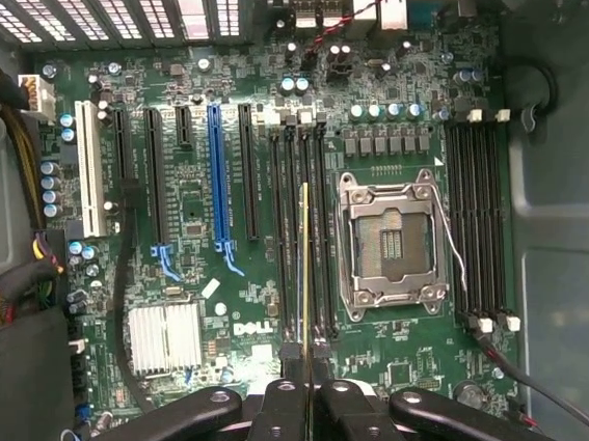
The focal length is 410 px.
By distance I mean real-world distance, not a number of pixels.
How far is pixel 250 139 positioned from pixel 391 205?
10.6 centimetres

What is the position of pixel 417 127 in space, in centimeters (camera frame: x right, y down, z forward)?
(8.6, -6.6, 29.2)

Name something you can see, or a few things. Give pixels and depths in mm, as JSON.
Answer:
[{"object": "motherboard", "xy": [207, 237], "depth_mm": 274}, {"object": "CPU socket", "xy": [394, 241], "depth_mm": 287}]

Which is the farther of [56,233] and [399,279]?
[399,279]

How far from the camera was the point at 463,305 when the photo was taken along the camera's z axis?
0.29 metres

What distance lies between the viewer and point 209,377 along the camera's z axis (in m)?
0.27

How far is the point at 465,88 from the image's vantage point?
29.7 cm

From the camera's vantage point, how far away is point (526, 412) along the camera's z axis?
0.29 metres

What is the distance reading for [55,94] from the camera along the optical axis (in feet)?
0.86

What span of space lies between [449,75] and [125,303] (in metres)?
0.28

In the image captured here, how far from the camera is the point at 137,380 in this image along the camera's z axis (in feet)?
0.87

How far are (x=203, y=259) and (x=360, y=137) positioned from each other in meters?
0.14

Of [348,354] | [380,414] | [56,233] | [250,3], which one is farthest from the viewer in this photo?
[348,354]

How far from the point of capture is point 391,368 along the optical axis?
0.29 m

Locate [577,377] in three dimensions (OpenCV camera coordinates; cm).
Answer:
(17.4, 9.7, 25.3)

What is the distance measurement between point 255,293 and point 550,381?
0.680ft

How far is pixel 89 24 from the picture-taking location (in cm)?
23.5

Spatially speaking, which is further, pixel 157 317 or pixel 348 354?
pixel 348 354
